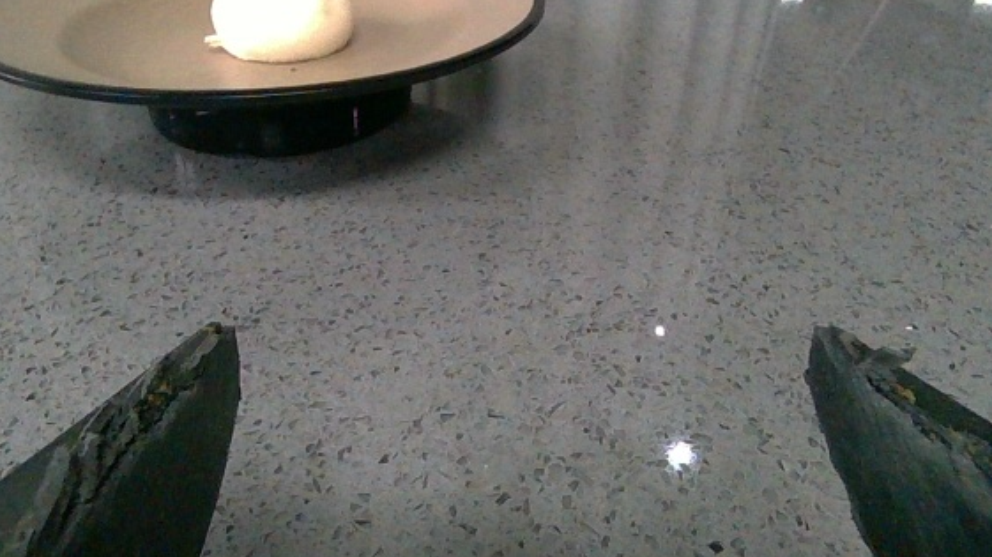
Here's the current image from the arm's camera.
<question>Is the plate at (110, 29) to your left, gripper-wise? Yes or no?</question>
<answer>yes</answer>
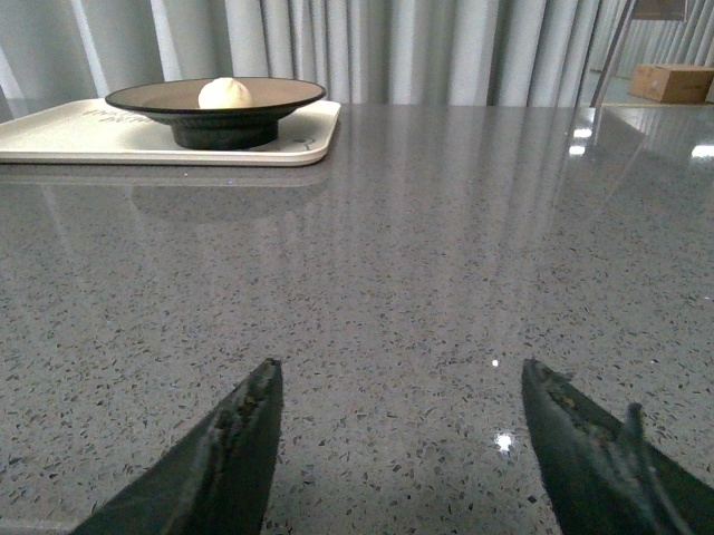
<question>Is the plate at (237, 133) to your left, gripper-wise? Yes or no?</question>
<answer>yes</answer>
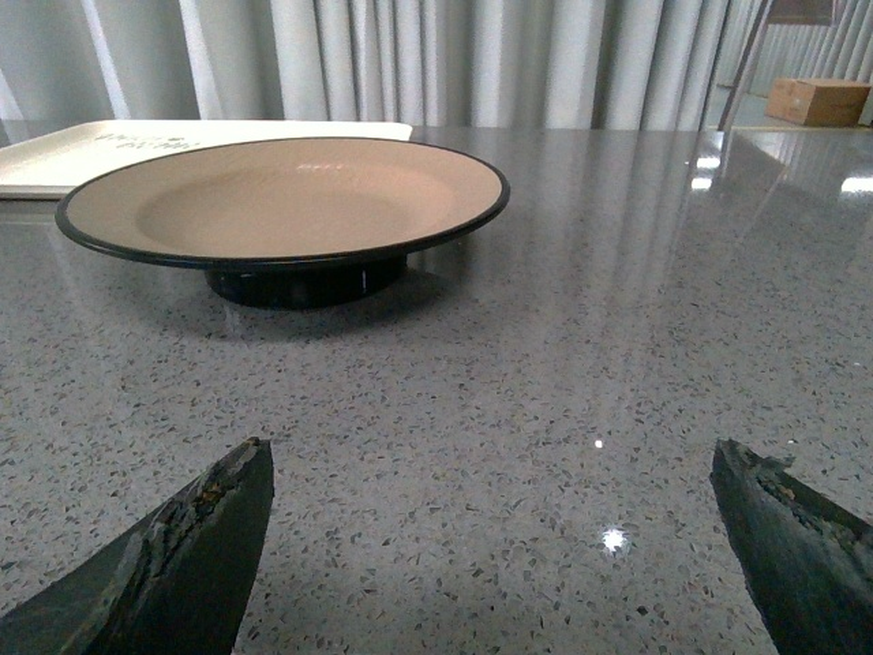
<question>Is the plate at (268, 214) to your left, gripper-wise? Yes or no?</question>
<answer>yes</answer>
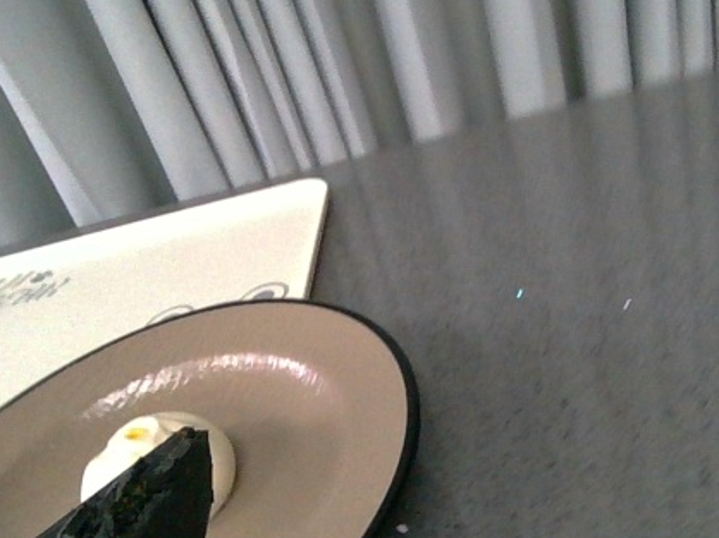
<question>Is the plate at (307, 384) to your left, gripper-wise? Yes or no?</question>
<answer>yes</answer>
